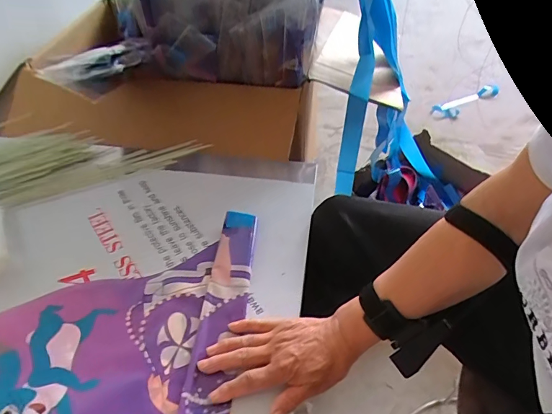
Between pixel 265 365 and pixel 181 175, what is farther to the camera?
pixel 181 175

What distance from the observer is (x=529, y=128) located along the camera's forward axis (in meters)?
1.387

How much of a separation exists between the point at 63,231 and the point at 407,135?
34.88 inches

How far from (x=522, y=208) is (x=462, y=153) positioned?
1059 millimetres

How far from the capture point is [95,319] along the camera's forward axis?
50.3 cm

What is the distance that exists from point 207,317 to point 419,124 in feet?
4.175

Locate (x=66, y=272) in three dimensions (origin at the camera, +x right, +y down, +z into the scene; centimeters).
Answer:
(-27.8, 8.7, 54.7)

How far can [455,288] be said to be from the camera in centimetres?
40.6

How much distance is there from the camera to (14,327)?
19.38 inches

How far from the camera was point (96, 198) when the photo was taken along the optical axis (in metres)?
0.645

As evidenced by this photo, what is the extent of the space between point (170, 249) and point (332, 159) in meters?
0.857

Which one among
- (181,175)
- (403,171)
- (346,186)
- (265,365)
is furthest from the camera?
(403,171)

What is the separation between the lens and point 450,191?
3.891ft

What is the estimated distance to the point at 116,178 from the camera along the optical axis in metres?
0.677

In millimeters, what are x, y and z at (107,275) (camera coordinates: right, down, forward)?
(-223, 91, 545)

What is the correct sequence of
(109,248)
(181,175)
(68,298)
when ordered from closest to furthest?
(68,298) < (109,248) < (181,175)

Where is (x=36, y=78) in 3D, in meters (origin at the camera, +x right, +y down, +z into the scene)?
(-0.347, -0.186, 0.597)

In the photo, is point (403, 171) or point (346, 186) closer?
point (346, 186)

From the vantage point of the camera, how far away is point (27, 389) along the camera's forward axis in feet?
1.462

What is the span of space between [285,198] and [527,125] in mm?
1171

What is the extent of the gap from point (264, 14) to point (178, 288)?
0.413 m

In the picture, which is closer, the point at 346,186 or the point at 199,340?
the point at 199,340

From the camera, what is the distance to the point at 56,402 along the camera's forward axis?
43.7 centimetres
